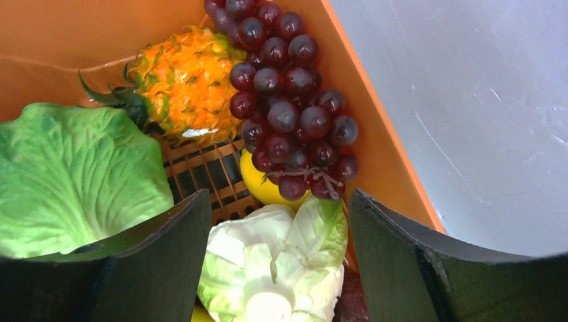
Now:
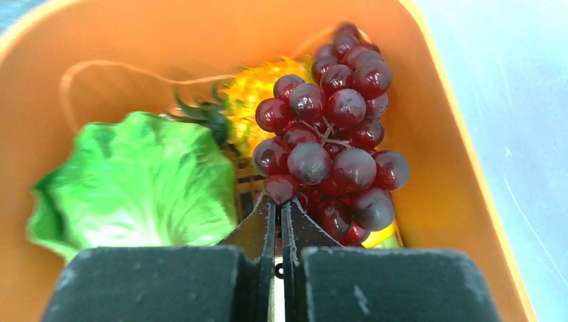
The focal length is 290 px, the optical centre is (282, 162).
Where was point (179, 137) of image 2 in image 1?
[90, 124]
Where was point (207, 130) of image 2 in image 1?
[121, 111]
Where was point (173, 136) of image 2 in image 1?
[83, 124]
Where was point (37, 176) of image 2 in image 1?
out of view
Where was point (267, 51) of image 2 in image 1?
[172, 23]
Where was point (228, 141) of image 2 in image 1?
[150, 120]
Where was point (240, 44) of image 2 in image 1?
[141, 19]
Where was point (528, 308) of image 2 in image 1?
[431, 206]
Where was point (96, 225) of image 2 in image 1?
[12, 231]
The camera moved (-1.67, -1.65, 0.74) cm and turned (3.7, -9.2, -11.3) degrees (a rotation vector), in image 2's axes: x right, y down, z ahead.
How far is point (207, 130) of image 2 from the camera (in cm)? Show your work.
Same point in image 1: (121, 111)
Lens distortion: small
Without the rotation = (121, 111) rotated by (-3.7, 9.2, 11.3) degrees = (189, 109)
Disparity in y = 109 - 130 = -21 px
Pixels from centre = 109 - 162 = -53 px
Depth = (focal length * move down - pixels from centre * move ahead) / disparity = (290 * (-1.65) - (-53) * 0.74) / (-21) = (-478.5 - (-39.22)) / (-21) = -439.28 / (-21) = 20.9 cm
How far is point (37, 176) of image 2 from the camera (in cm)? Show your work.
Same point in image 1: out of view, so can't triangulate
Depth by eye ≈ 18.3 cm
